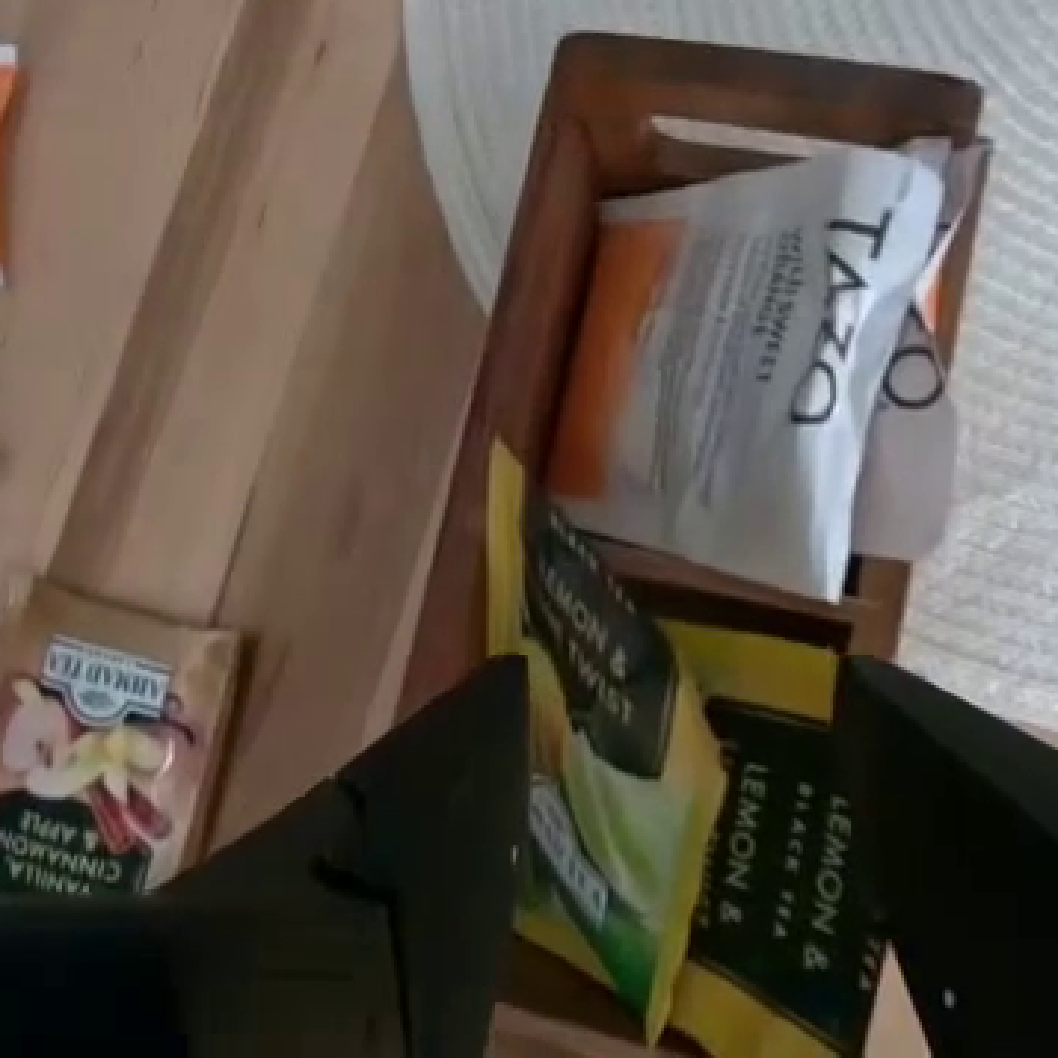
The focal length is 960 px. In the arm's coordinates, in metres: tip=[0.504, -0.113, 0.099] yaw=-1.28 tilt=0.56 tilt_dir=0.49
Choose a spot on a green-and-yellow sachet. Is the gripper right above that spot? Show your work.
Green-and-yellow sachet: pixel (606, 745)
Going straight down, the gripper lands at: (706, 695)
Error right in the image ≈ -0.016 m
Error up in the image ≈ -0.007 m
Image right, in the arm's axes = (cos(yaw), sin(yaw)) = (cos(-1.28), sin(-1.28)) = (0.287, -0.958)
Image up, in the arm's axes = (-sin(yaw), cos(yaw)) = (0.958, 0.287)
Move = error right * image right + error up * image up = -0.016 * (0.287, -0.958) + (-0.007) * (0.958, 0.287) = (-0.011, 0.013) m
Target = tip + move = (0.504, -0.113) + (-0.011, 0.013) = (0.493, -0.100) m
Distance to move = sqrt((-0.011)^2 + 0.013^2) = 0.017 m
Lined up (within 0.02 m)? 0.017 < 0.02, so yes
